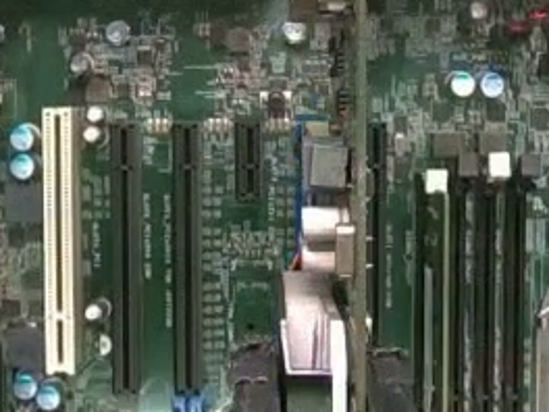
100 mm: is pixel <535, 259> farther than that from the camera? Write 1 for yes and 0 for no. 1
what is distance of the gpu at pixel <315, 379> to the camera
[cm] Approximately 13.7 cm.
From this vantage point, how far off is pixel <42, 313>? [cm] Approximately 27.9 cm.
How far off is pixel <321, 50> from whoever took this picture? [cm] Approximately 27.3 cm.
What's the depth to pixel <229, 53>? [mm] Approximately 271 mm.
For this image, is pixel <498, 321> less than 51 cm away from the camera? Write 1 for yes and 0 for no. 1
